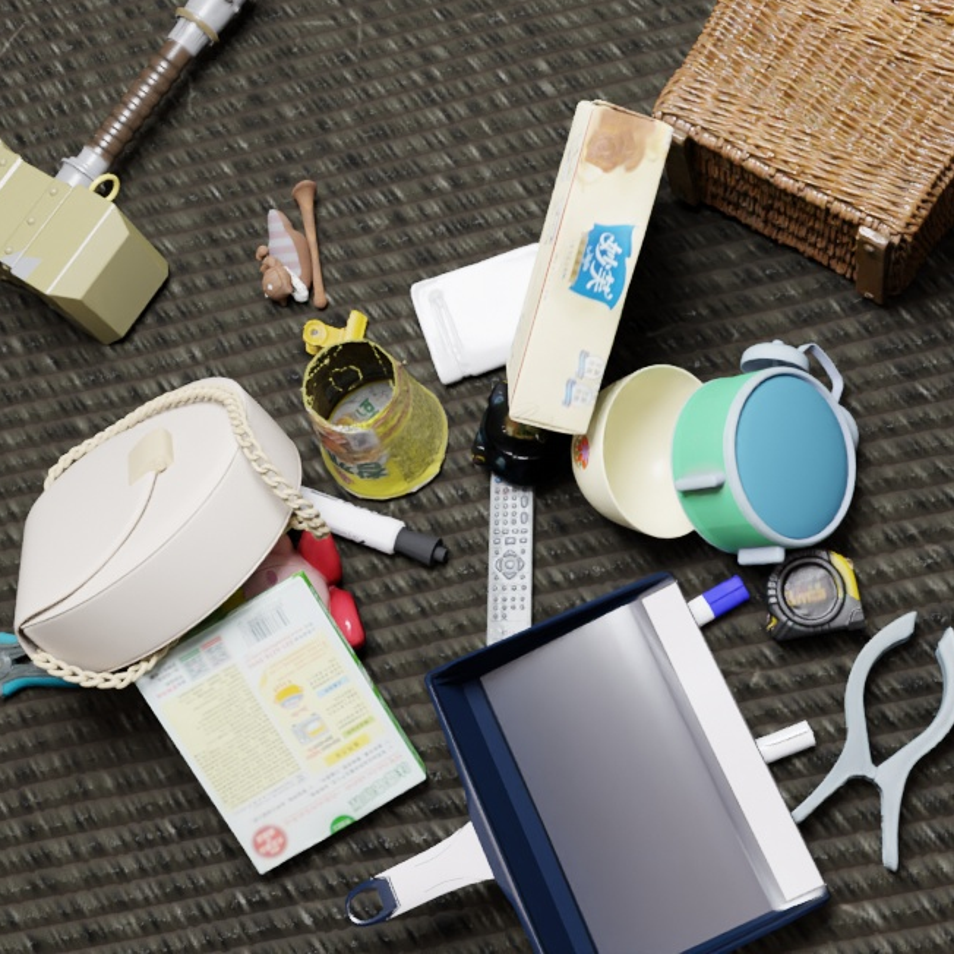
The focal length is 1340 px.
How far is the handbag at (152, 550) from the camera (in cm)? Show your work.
Edge pixels: (14, 634), (280, 427)
True size ≈ 23.5 cm
Apparent size = √((280 − 14)² + (634 − 427)²) = 337 px
Distance = focal length × true size / apparent size = 1340 × 23.5 / 337 = 93.4 cm
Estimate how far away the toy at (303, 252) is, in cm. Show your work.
Edge pixels: (303, 180), (316, 309)
True size ≈ 10.3 cm
Apparent size = √((316 − 303)² + (309 − 180)²) = 130 px
Distance = focal length × true size / apparent size = 1340 × 10.3 / 130 = 106.2 cm
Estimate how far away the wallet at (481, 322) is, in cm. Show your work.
Edge pixels: (410, 293), (537, 250)
True size ≈ 10.3 cm
Apparent size = √((537 − 410)² + (293 − 250)²) = 134 px
Distance = focal length × true size / apparent size = 1340 × 10.3 / 134 = 103.0 cm
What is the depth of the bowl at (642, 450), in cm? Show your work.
Edge pixels: (651, 365), (653, 537)
True size ≈ 12.1 cm
Apparent size = √((653 − 651)² + (537 − 365)²) = 172 px
Distance = focal length × true size / apparent size = 1340 × 12.1 / 172 = 94.3 cm
